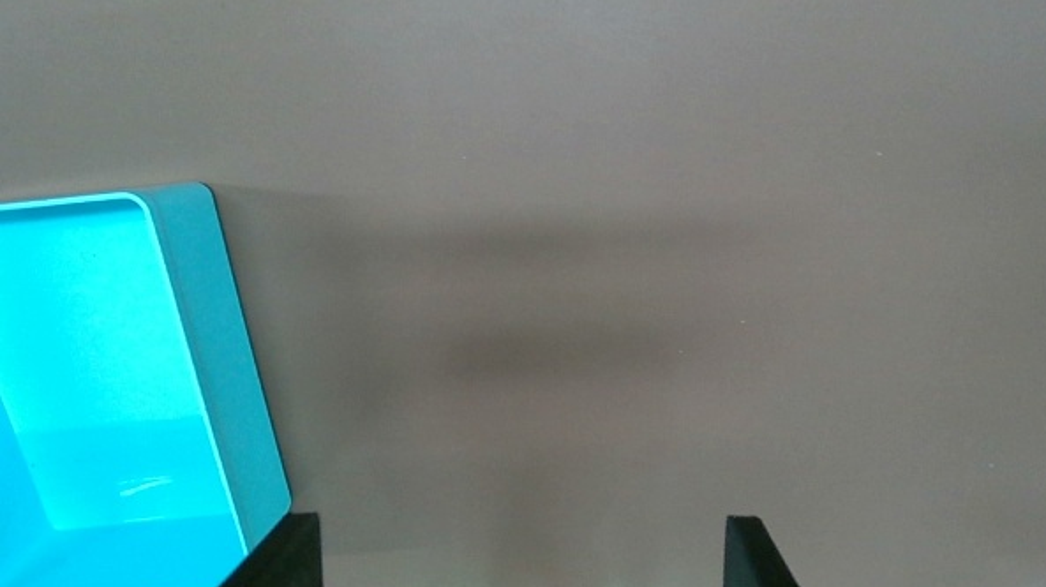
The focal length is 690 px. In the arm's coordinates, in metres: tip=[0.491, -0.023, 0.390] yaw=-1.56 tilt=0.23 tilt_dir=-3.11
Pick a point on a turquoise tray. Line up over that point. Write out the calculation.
Turquoise tray: pixel (221, 353)
Where the gripper would land: (552, 192)
Offset right in the picture ≈ -0.255 m
Offset up in the picture ≈ -0.106 m
Picture right, in the arm's axes = (cos(yaw), sin(yaw)) = (cos(-1.56), sin(-1.56)) = (0.011, -1.000)
Picture up, in the arm's axes = (-sin(yaw), cos(yaw)) = (1.000, 0.011)
Move = offset right × picture right + offset up × picture up = -0.255 × (0.011, -1.000) + (-0.106) × (1.000, 0.011) = (-0.109, 0.254) m
New position = tip + move = (0.491, -0.023) + (-0.109, 0.254) = (0.382, 0.231) m
Distance to move = √((-0.109)² + 0.254²) = 0.276 m
Lined up already (within 0.02 m)? 0.276 ≥ 0.02, so no
